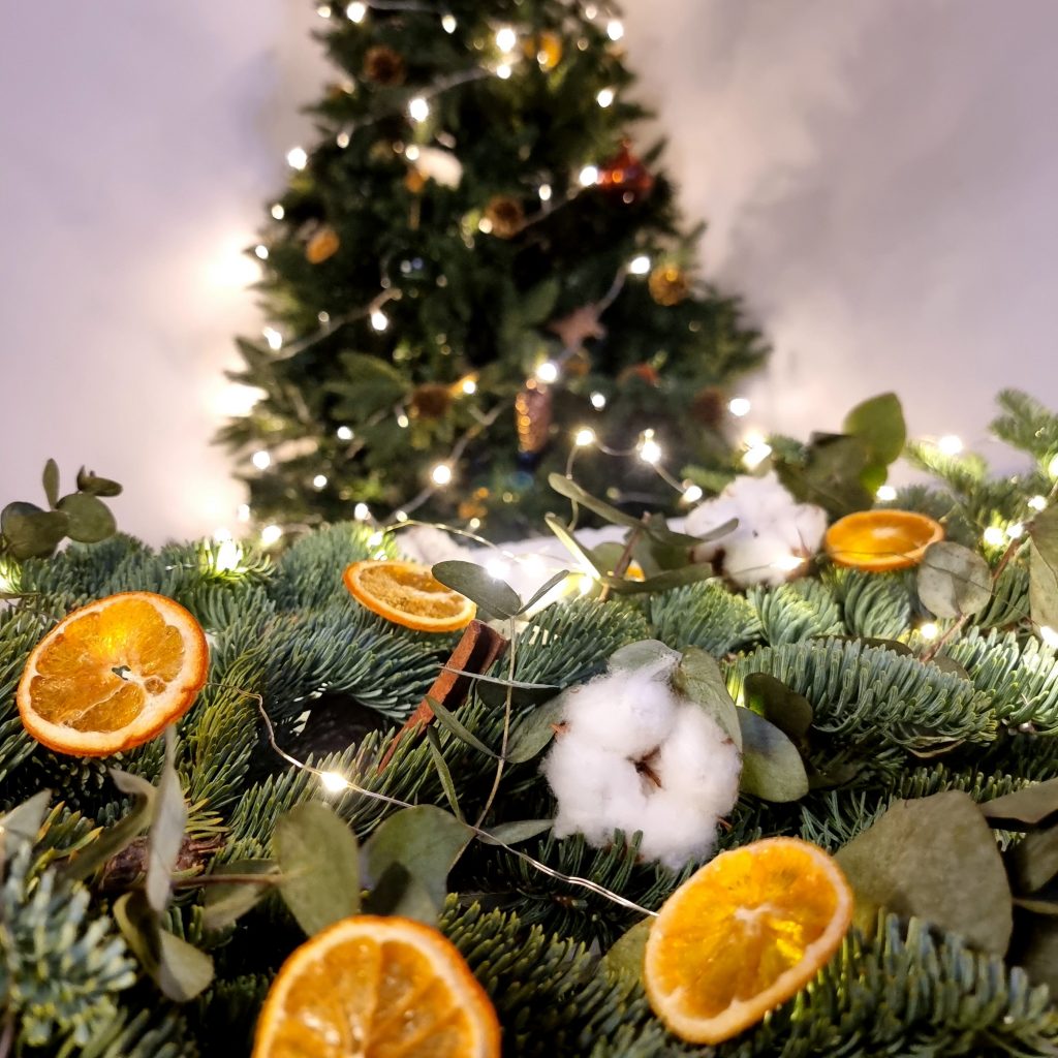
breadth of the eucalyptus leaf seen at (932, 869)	1.8 inches
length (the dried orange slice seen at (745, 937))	2.5 inches
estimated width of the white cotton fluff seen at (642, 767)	2.7 inches
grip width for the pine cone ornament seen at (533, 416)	1.5 inches
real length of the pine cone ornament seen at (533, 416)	3.3 inches
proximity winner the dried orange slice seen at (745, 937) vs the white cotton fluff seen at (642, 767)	the dried orange slice
